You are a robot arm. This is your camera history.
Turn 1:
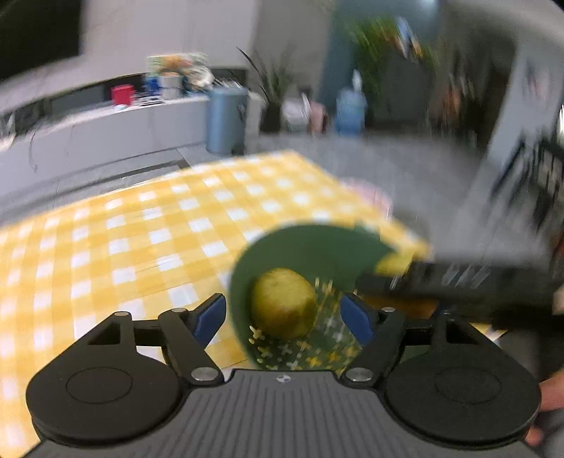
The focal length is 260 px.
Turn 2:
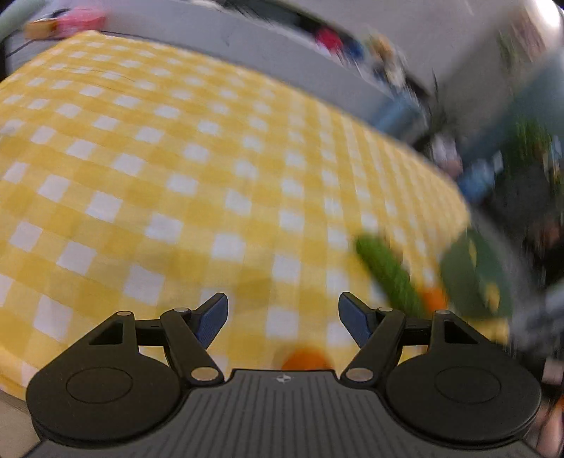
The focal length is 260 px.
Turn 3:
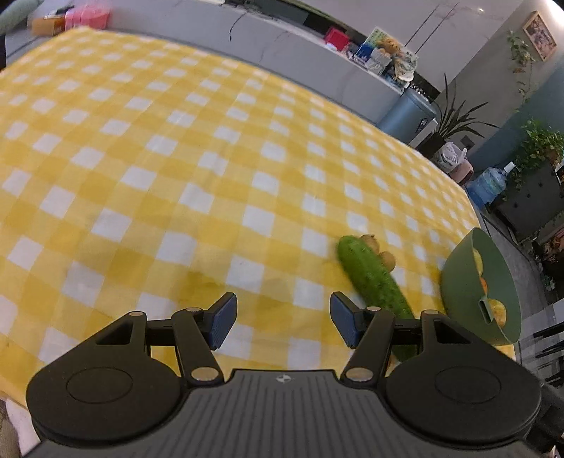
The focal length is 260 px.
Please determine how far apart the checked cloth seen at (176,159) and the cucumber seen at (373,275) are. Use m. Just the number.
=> 0.225
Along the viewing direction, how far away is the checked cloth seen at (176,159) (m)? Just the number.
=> 0.242
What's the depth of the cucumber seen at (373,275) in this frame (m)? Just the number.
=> 0.237
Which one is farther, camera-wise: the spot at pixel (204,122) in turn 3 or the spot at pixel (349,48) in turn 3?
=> spot at pixel (349,48) in turn 3
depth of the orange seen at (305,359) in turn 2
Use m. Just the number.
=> 0.202
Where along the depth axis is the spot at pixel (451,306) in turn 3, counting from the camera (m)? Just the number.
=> 0.292
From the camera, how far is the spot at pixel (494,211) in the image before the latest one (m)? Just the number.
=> 2.266
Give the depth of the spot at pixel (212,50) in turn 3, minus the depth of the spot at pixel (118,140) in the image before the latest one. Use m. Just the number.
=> 1.010
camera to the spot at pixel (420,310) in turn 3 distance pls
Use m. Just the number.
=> 0.287
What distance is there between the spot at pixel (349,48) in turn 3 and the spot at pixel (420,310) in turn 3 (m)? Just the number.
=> 1.811
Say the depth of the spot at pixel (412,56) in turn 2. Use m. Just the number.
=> 1.420
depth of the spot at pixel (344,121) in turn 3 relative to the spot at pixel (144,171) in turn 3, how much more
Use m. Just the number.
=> 0.243
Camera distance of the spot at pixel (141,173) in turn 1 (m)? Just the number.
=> 1.228
